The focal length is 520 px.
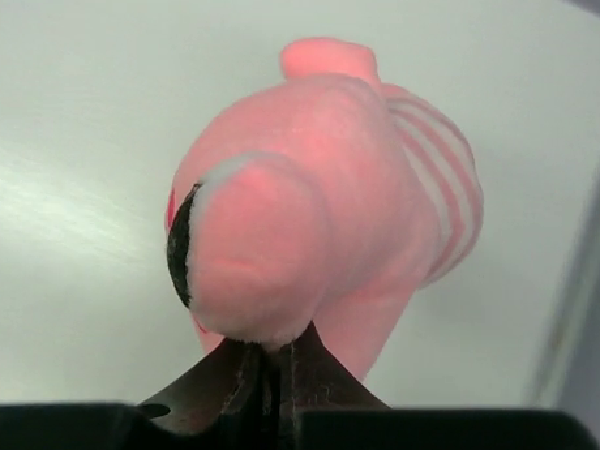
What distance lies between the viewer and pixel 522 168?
1.442 feet

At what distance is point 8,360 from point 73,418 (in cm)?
39.5

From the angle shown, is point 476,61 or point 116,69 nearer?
point 116,69

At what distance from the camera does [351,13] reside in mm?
450

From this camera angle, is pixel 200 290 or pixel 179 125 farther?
pixel 179 125

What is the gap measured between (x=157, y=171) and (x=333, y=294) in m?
0.30

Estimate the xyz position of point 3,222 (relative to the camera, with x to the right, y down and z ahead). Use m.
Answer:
(-0.223, -0.002, 0.384)

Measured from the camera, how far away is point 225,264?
0.10 metres

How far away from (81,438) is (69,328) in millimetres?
381

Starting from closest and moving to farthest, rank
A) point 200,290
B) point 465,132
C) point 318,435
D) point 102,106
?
point 318,435 → point 200,290 → point 102,106 → point 465,132

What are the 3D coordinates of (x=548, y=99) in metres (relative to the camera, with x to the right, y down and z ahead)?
(0.218, -0.110, 0.456)

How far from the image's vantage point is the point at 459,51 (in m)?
0.46

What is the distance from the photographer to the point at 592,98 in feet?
1.51

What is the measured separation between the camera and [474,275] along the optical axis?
416 millimetres

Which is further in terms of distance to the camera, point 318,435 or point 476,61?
point 476,61

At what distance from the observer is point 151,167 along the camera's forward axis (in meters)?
0.40

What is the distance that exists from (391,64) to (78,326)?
32.9 centimetres

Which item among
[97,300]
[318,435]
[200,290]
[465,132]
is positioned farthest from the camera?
[465,132]

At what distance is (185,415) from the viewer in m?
0.07

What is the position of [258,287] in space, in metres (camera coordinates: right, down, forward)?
(-0.008, 0.012, 0.099)

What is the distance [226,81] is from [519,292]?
29.5cm

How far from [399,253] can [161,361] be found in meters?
0.27

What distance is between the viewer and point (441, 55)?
0.45 m
